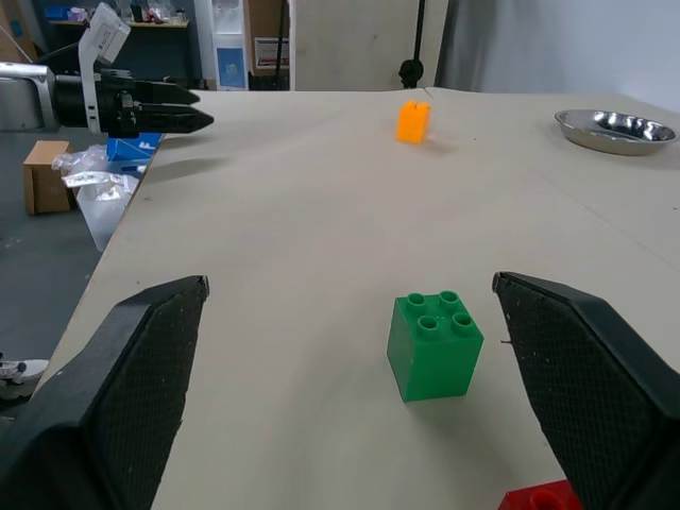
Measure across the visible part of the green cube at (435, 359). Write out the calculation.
Real size ≈ 4.9 cm
Edges: (429, 294), (440, 398)
Apparent size = sqrt((440 - 429)^2 + (398 - 294)^2) = 105 px
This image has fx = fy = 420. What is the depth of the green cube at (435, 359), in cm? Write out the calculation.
Depth = focal length * real size / apparent size = 420 * 4.9 / 105 = 19.6 cm
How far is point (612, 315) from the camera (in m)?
0.07
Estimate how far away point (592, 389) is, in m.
0.07
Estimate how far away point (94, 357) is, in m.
0.06
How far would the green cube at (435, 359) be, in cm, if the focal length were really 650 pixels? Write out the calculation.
Depth = focal length * real size / apparent size = 650 * 4.9 / 105 = 30.3 cm
